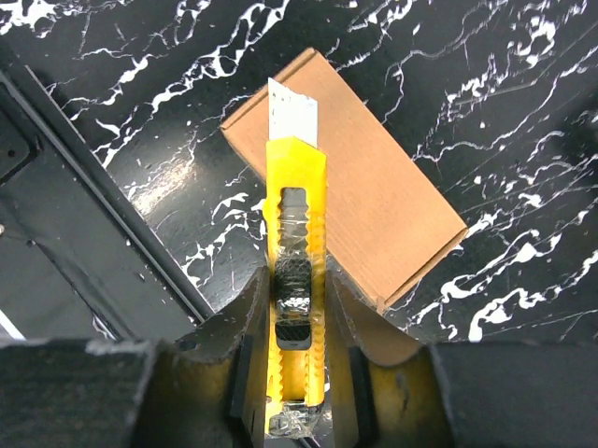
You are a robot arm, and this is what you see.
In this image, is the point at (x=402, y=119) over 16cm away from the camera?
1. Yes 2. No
1

